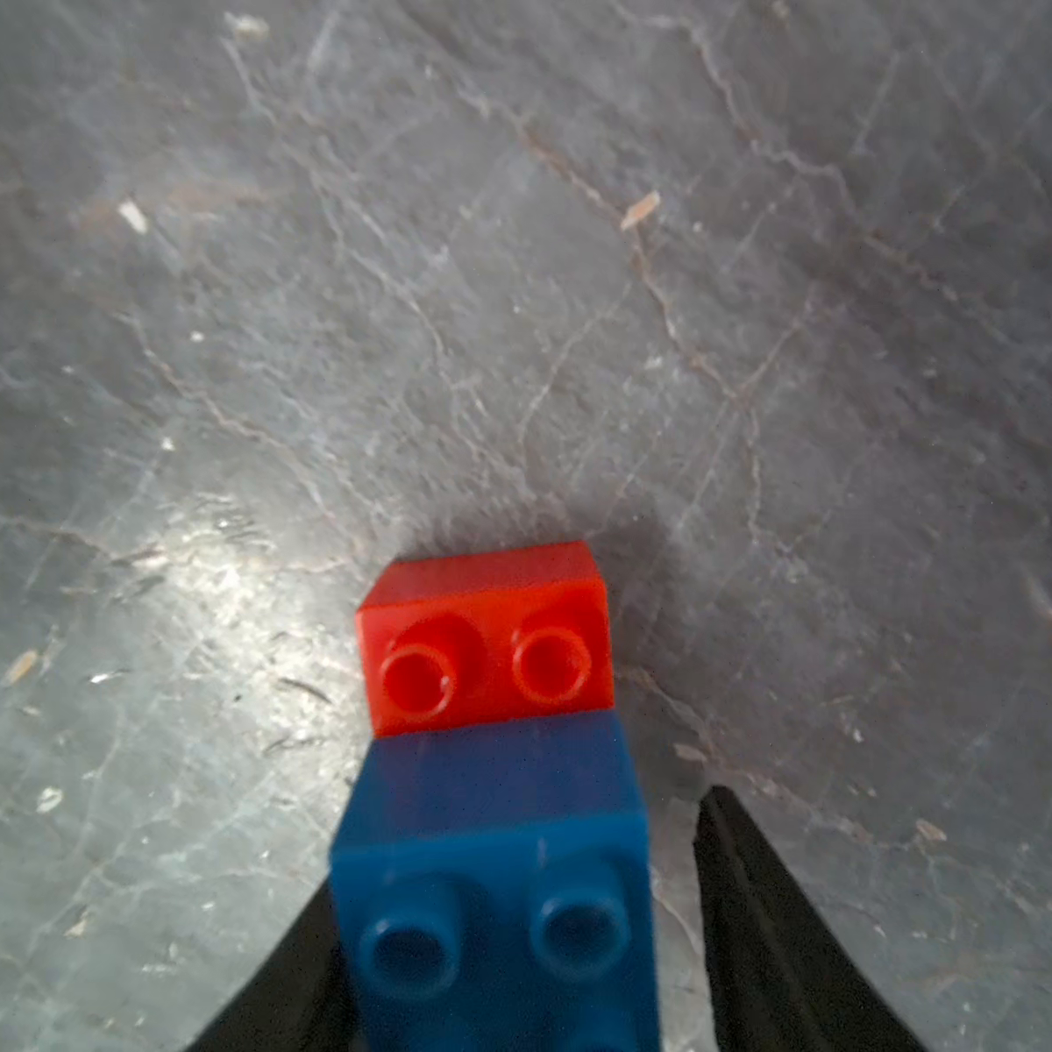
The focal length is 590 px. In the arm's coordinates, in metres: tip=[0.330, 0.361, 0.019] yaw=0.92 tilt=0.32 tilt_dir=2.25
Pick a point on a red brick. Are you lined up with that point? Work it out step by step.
Red brick: pixel (484, 638)
Going straight down, the gripper lands at: (552, 821)
Offset right in the picture ≈ -0.010 m
Offset up in the picture ≈ 0.038 m
Picture right, in the arm's axes = (cos(yaw), sin(yaw)) = (cos(0.92), sin(0.92)) = (0.606, 0.796)
Picture up, in the arm's axes = (-sin(yaw), cos(yaw)) = (-0.796, 0.606)
Move = offset right × picture right + offset up × picture up = -0.010 × (0.606, 0.796) + 0.038 × (-0.796, 0.606) = (-0.036, 0.015) m
New position = tip + move = (0.330, 0.361) + (-0.036, 0.015) = (0.294, 0.376) m
Length of the move = √((-0.036)² + 0.015²) = 0.039 m
Lined up (within 0.02 m)? 0.039 ≥ 0.02, so no
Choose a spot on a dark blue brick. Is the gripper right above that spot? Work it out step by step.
Dark blue brick: pixel (497, 820)
Going straight down, the gripper lands at: (552, 821)
Offset right in the picture ≈ -0.009 m
Offset up in the picture ≈ 0.026 m
Picture right, in the arm's axes = (cos(yaw), sin(yaw)) = (cos(0.92), sin(0.92)) = (0.606, 0.796)
Picture up, in the arm's axes = (-sin(yaw), cos(yaw)) = (-0.796, 0.606)
Move = offset right × picture right + offset up × picture up = -0.009 × (0.606, 0.796) + 0.026 × (-0.796, 0.606) = (-0.026, 0.009) m
New position = tip + move = (0.330, 0.361) + (-0.026, 0.009) = (0.304, 0.370) m
Length of the move = √((-0.026)² + 0.009²) = 0.028 m
Lined up (within 0.02 m)? 0.028 ≥ 0.02, so no
